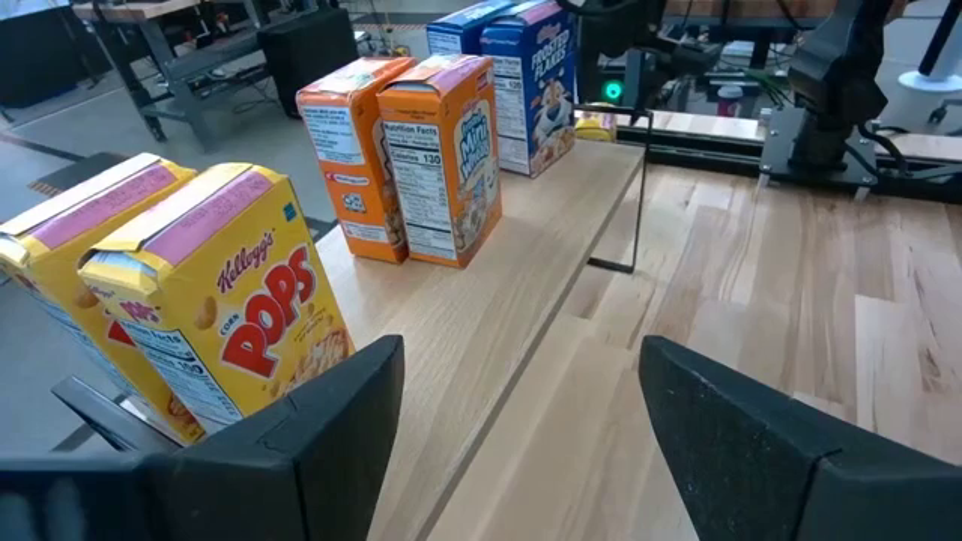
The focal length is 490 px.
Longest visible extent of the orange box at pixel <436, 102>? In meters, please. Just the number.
0.129
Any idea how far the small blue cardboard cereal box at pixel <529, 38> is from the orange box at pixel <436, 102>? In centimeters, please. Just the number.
12.7
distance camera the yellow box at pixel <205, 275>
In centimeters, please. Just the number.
17.4
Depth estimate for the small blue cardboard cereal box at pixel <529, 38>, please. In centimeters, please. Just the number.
34.2
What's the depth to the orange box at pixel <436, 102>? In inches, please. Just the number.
10.1
